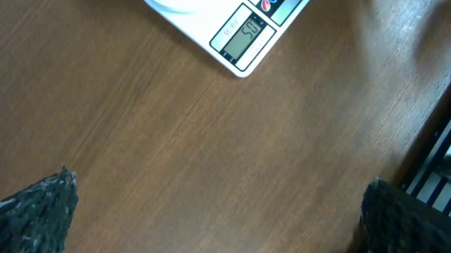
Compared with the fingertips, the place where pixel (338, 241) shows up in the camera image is lower.
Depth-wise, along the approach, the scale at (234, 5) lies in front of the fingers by 31.1 centimetres.
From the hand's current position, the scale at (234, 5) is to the right.
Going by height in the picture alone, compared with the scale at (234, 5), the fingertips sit lower.
